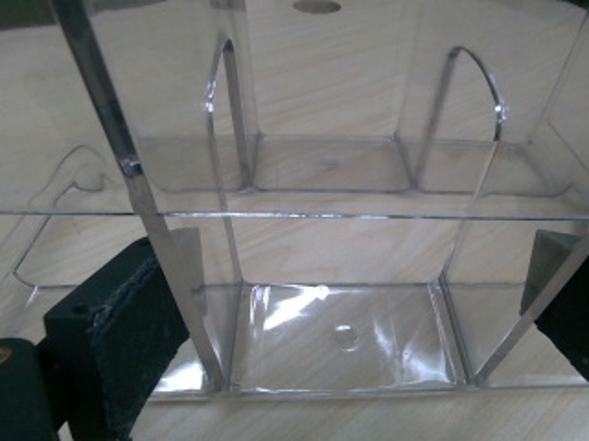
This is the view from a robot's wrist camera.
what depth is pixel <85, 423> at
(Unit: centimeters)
6.5
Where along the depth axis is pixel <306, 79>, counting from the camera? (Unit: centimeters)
29.0
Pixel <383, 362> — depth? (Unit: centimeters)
13.6
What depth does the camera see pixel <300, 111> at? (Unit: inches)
10.2
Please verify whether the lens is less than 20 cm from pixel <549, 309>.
Yes.
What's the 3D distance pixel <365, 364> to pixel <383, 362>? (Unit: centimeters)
0.7
